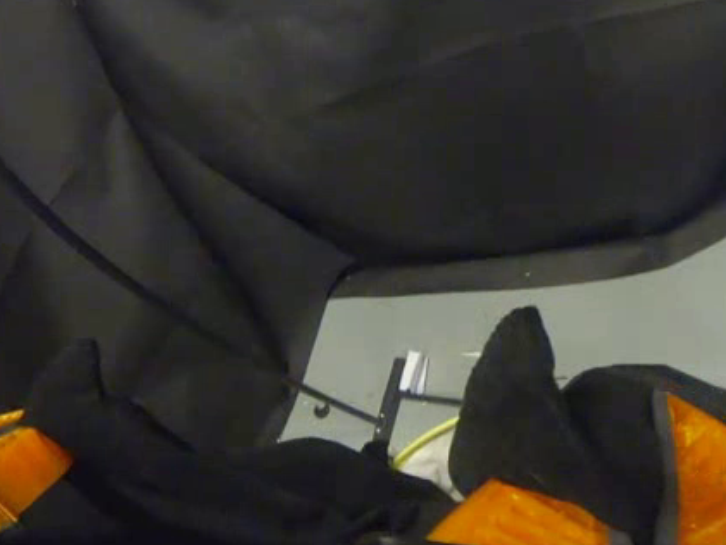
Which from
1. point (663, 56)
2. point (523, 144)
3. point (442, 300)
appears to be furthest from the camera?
point (442, 300)

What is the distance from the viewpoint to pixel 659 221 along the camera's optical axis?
1024mm

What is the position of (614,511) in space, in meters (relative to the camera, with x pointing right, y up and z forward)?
(0.040, -0.054, 0.090)

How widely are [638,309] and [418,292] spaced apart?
46.8cm

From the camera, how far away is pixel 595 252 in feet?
3.499

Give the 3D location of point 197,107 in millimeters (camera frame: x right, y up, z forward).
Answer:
(-362, 329, 1042)

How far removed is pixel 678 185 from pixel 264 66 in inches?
33.47

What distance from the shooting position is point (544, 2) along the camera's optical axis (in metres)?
0.725

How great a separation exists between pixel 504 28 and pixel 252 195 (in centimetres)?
66.6

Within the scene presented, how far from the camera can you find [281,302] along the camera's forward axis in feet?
4.129

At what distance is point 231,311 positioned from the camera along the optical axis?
118.0 centimetres

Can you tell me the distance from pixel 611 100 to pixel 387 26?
16.42 inches

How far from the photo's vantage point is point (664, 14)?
676 millimetres

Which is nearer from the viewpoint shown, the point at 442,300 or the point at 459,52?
the point at 459,52

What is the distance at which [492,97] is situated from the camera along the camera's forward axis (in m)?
0.885

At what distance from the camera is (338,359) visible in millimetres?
1186

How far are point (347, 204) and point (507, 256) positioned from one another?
14.40 inches

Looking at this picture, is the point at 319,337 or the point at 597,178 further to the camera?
the point at 319,337

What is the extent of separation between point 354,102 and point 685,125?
611 millimetres

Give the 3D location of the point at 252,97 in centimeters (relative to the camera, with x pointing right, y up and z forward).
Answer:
(-23.4, 34.3, 99.8)

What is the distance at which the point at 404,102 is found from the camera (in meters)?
0.930

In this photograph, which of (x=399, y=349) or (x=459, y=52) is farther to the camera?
(x=399, y=349)

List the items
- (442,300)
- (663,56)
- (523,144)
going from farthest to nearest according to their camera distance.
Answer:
(442,300)
(523,144)
(663,56)
